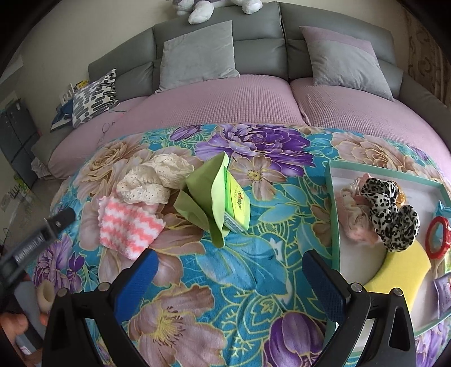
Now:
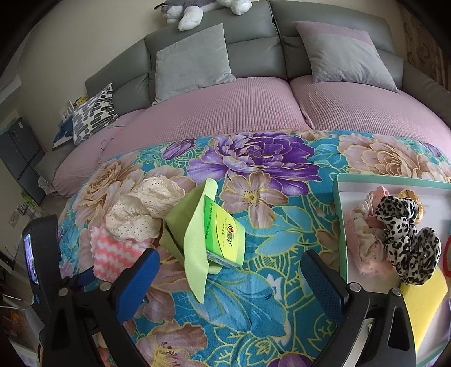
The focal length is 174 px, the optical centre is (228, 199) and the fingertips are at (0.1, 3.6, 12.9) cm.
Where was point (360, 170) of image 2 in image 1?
[349, 161]
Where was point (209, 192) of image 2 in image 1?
[225, 163]
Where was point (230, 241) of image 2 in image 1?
[240, 205]
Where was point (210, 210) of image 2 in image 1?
[225, 175]
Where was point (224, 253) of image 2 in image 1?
[235, 213]
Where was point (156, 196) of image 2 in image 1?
[169, 168]
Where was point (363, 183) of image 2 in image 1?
[351, 171]
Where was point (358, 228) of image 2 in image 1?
[347, 203]
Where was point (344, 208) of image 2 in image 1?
[335, 188]
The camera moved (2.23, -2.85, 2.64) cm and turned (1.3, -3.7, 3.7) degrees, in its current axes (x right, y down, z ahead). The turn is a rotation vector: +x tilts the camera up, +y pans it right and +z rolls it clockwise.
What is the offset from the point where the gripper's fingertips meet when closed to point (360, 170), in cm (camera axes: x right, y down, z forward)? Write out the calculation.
Match in image 1: (349, 161)
Lens distortion: too large to triangulate
Depth by eye ≈ 19.4 cm
Right of the camera ≈ 18.9 cm
Down from the camera ≈ -4.2 cm
From the fingertips = (right, down, depth) − fingertips = (18.9, -4.2, 19.4) − (0.1, 3.6, 12.9) = (18.8, -7.8, 6.5) cm
Between the fingers? no
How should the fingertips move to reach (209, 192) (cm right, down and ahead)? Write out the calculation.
Match in image 1: (225, 163)
Lens distortion: small
Without the rotation = (225, 163) rotated by (-1.3, 3.7, -3.7) degrees = (234, 167)
Disparity in x = 234 − 209 = 25 px
Pixels from centre = 234 − 228 = 6 px
Depth = (focal length × move right − pixels from centre × move ahead) ÷ disparity = (174 × 2.23 − 6 × 2.64) ÷ 25 = (388.02 − 15.84) ÷ 25 = 372.18 ÷ 25 = 14.9 cm
Right of the camera = (x − centre x) × depth ÷ focal length = (209 − 228) × 14.9 ÷ 174 = -1.6 cm
Down from the camera = (y − centre y) × depth ÷ focal length = (192 − 199) × 14.9 ÷ 174 = -0.6 cm
From the fingertips = (right, down, depth) − fingertips = (-1.6, -0.6, 14.9) − (0.1, 3.6, 12.9) = (-1.7, -4.2, 2.0) cm
Between the fingers? no
